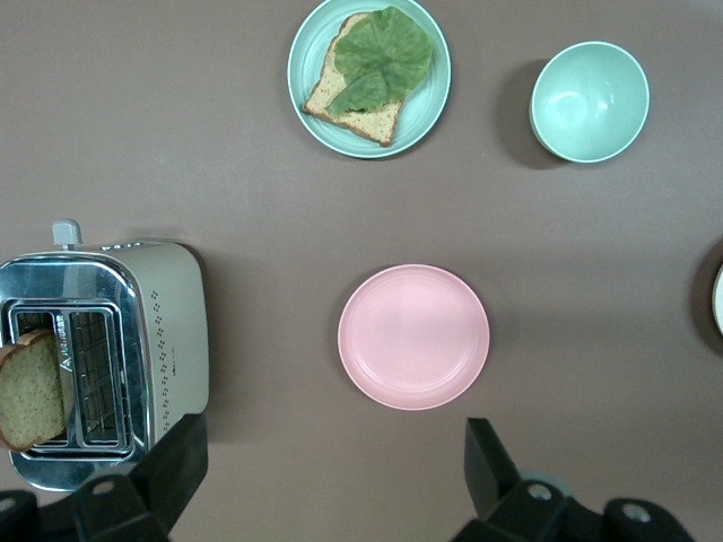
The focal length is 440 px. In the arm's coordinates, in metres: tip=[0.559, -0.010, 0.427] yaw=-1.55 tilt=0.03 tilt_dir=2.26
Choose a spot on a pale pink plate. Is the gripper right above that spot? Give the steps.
Pale pink plate: pixel (415, 334)
Where the gripper would land: (364, 289)
Error right in the image ≈ 0.067 m
Error up in the image ≈ -0.064 m
Image right, in the arm's axes = (cos(yaw), sin(yaw)) = (cos(-1.55), sin(-1.55)) = (0.021, -1.000)
Image up, in the arm's axes = (-sin(yaw), cos(yaw)) = (1.000, 0.021)
Move = error right × image right + error up × image up = 0.067 × (0.021, -1.000) + (-0.064) × (1.000, 0.021) = (-0.063, -0.068) m
New position = tip + move = (0.559, -0.010) + (-0.063, -0.068) = (0.496, -0.078) m
Distance to move = √((-0.063)² + (-0.068)²) = 0.093 m
Lined up (within 0.02 m)? 0.093 ≥ 0.02, so no
